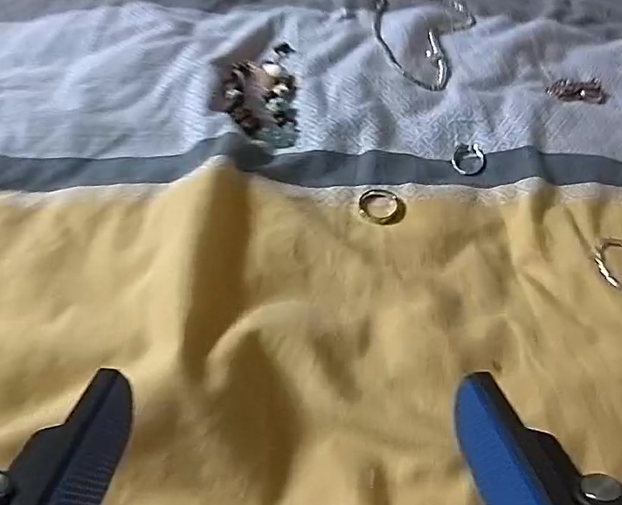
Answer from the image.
Need the closer of the spot at (303,480) and the spot at (377,219) to the camera.
I'd say the spot at (303,480).
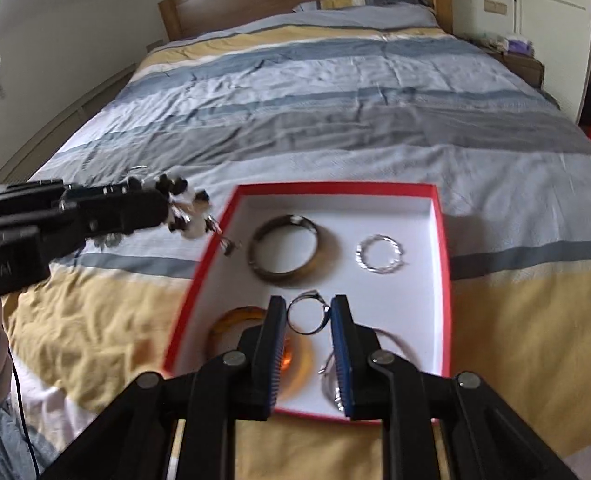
Need the closer of the spot at (90,96) and the spot at (336,381) to the camera.
I'd say the spot at (336,381).
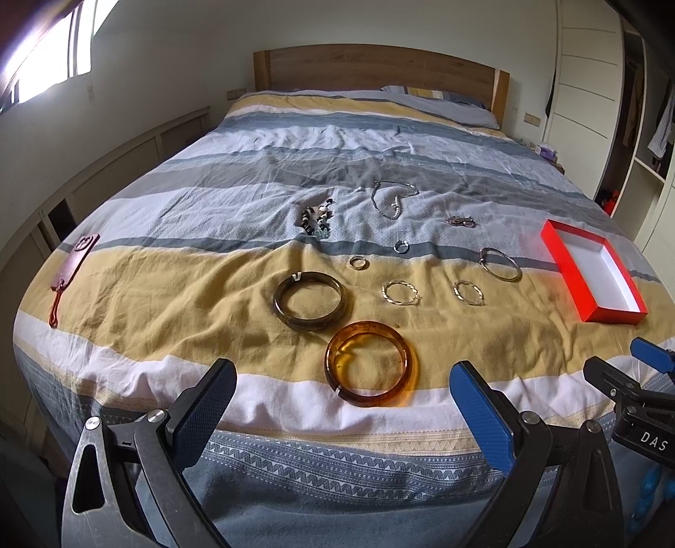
Need the closer of the spot at (387,247) and the spot at (445,482) to the camera.
I'd say the spot at (445,482).
